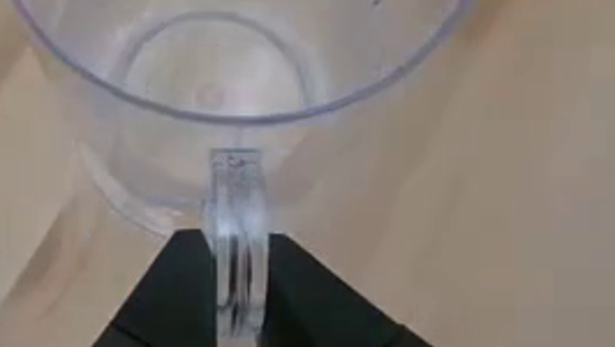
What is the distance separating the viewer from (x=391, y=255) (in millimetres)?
252

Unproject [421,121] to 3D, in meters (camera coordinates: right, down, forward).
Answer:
(0.037, -0.018, 0.264)

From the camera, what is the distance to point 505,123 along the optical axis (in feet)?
0.881

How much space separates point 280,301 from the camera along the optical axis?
0.088 meters

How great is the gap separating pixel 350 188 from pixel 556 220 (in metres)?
0.068

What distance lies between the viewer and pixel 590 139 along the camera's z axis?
0.272 meters

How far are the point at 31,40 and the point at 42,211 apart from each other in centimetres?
5.9

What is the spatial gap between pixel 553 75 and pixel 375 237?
86 mm

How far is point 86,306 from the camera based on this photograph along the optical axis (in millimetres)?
231

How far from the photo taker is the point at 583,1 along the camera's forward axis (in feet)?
0.932

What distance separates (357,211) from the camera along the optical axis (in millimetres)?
253

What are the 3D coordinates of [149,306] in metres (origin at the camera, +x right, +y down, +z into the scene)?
(-0.017, 0.014, 0.080)

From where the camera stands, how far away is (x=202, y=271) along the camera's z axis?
0.301ft

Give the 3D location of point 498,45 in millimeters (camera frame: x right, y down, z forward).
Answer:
(65, -45, 275)

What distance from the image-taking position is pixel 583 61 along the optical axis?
0.278 meters
